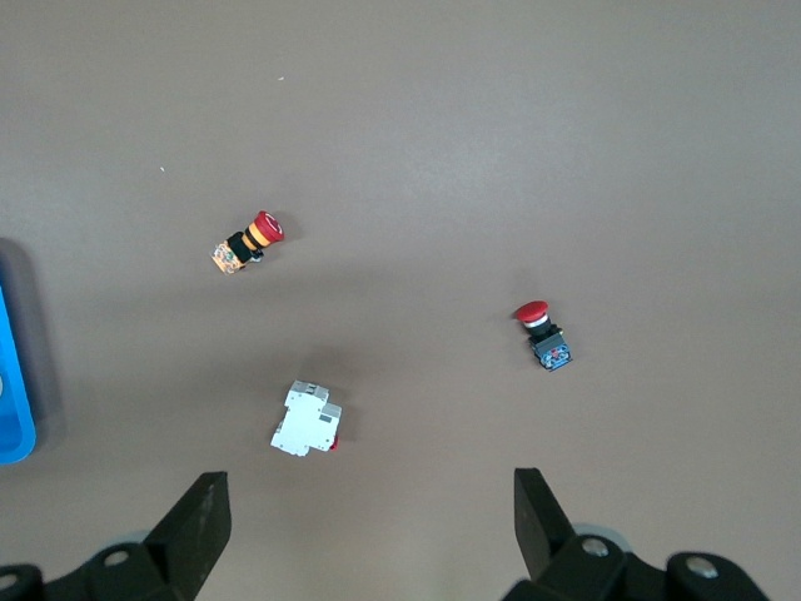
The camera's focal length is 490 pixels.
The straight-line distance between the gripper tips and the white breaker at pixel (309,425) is 41.9 centimeters.
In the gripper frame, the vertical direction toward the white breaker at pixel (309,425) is down.
